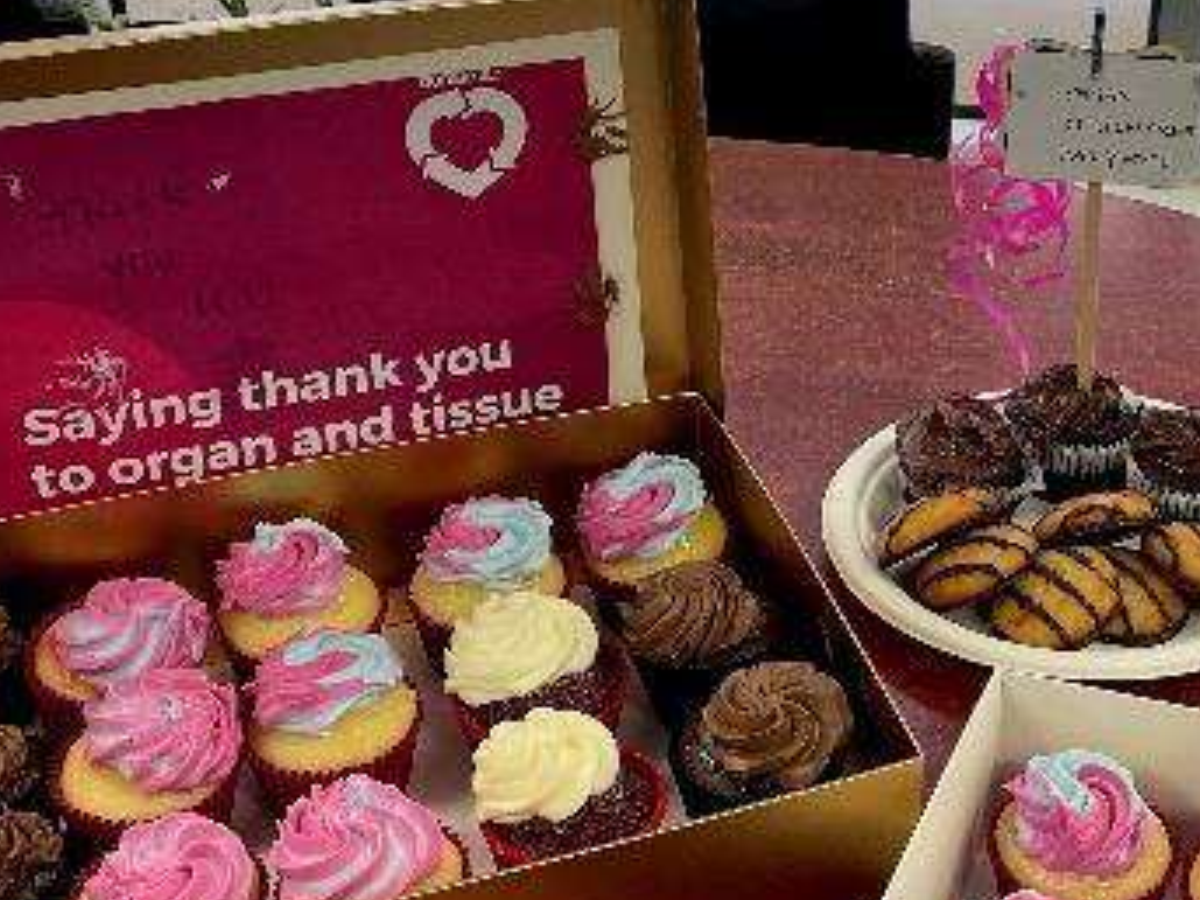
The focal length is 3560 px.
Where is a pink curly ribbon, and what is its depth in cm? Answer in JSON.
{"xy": [1002, 218], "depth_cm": 148.5}
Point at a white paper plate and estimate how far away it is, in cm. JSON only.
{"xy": [1187, 653], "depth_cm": 133.9}
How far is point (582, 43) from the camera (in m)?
1.264
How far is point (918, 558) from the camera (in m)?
1.381
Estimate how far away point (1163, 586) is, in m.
1.360
